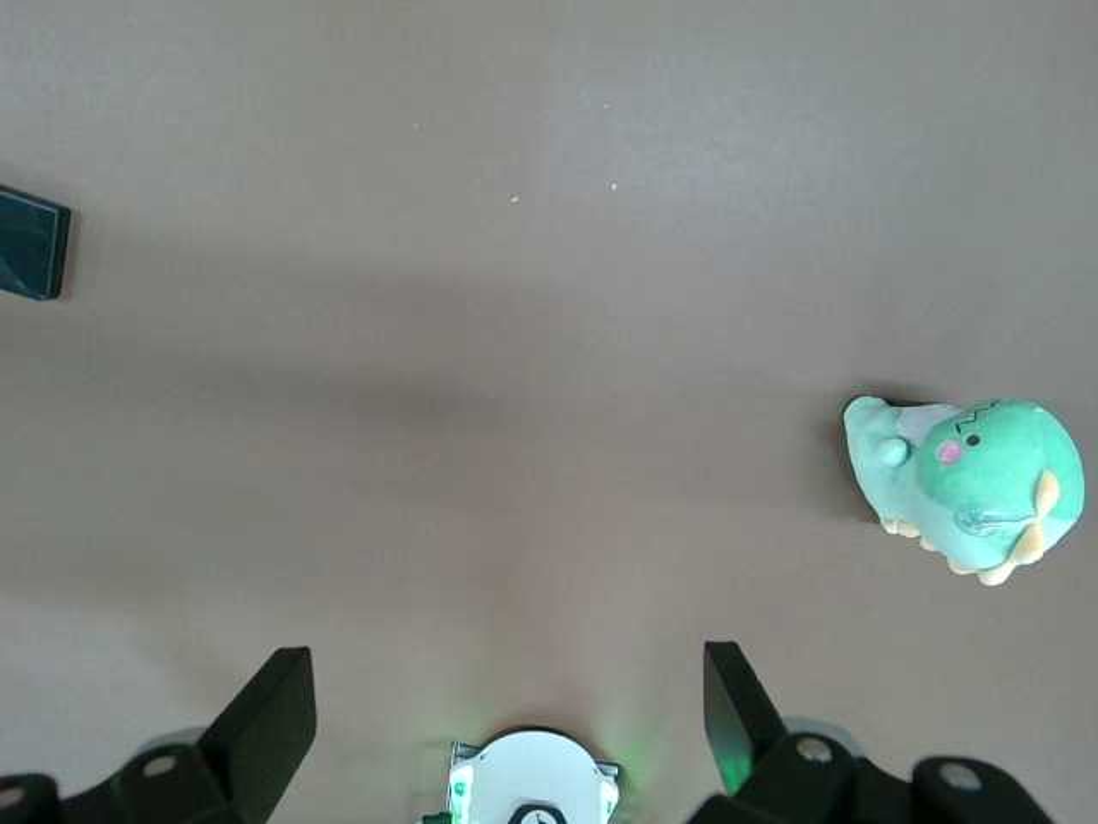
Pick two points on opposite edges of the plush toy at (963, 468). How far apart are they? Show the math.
True size ≈ 12.5 cm
Opposite edges: (962, 573), (964, 409)
Size in the image = √((964 − 962)² + (573 − 409)²) = 164 px
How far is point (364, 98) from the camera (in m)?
0.53
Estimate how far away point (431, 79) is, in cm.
52.9
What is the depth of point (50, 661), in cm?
70.8
